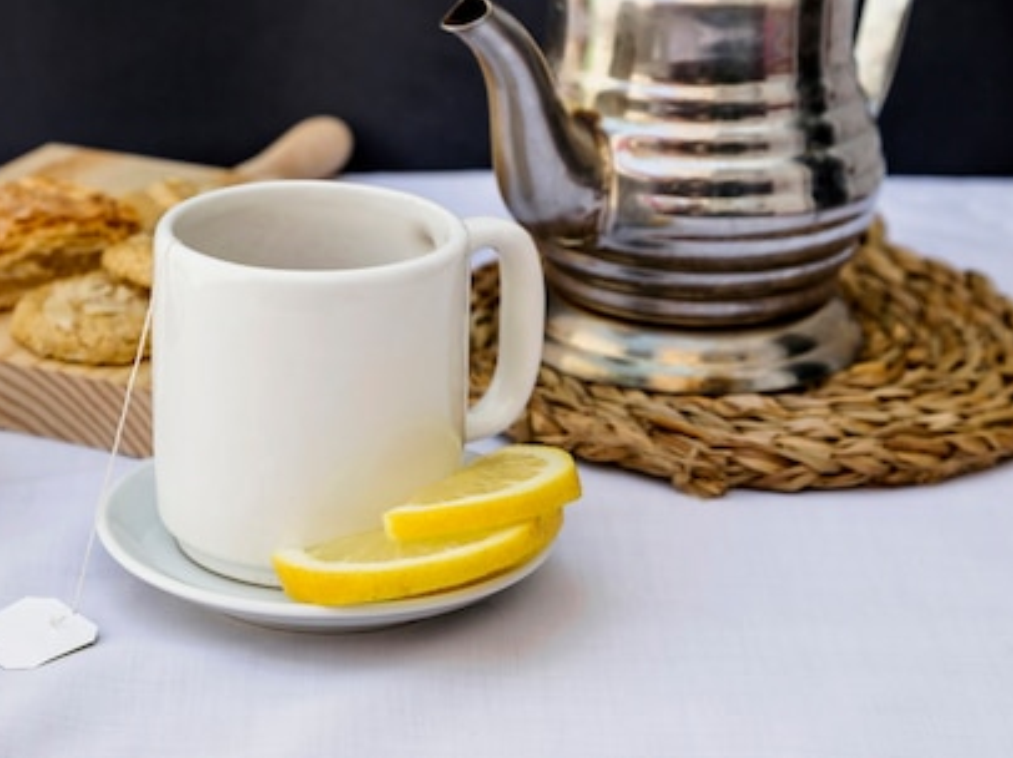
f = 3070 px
1. Which of the white ceramic mug and the silver teapot is at the greater distance from the camera?
The silver teapot.
2. I'd like to know the width of the white ceramic mug. In centimetres, please.
9.3 centimeters.
3. What is the depth value of the woven placemat (centimetres)?
89.7 centimeters.
4. Please tell me how long the white saucer is. In centimetres, please.
11.1 centimeters.
